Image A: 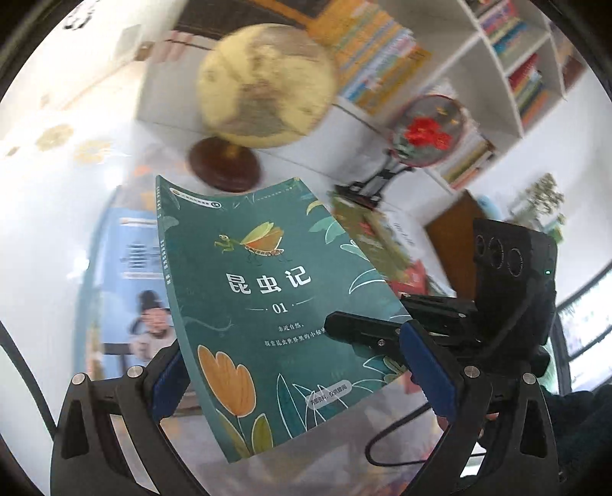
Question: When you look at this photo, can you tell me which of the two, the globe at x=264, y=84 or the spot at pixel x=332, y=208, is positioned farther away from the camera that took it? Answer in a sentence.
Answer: In this photo, of the globe at x=264, y=84 and the spot at pixel x=332, y=208, the more distant one is the spot at pixel x=332, y=208.

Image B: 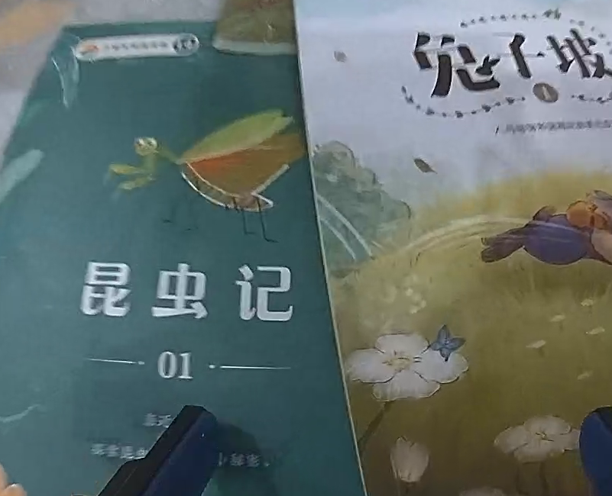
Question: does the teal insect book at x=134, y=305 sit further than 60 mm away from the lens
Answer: Yes

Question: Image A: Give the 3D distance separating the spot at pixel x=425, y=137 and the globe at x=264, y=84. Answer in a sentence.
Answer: The straight-line distance between the spot at pixel x=425, y=137 and the globe at x=264, y=84 is 398 mm.

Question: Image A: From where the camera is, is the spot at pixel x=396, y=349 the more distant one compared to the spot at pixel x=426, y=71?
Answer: No

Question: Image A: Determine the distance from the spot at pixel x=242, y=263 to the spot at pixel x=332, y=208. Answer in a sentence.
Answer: The direct distance between the spot at pixel x=242, y=263 and the spot at pixel x=332, y=208 works out to 353 mm.

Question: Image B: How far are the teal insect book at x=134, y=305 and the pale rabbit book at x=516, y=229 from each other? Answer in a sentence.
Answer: The vector from the teal insect book at x=134, y=305 to the pale rabbit book at x=516, y=229 has a length of 118 mm.

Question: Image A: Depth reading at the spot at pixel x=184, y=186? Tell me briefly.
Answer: The spot at pixel x=184, y=186 sits 300 mm from the camera.

